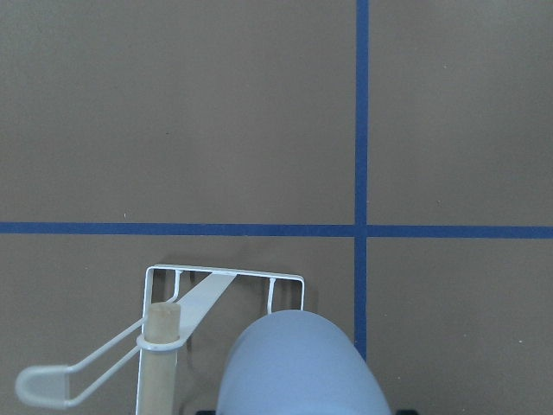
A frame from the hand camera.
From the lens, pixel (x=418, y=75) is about 329 mm away.
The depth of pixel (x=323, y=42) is 333 mm.
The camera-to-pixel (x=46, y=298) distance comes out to 351 mm.
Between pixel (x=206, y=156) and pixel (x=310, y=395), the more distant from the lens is pixel (x=206, y=156).
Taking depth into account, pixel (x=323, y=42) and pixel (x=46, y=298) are 325 mm apart.
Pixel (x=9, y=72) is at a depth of 351 mm.
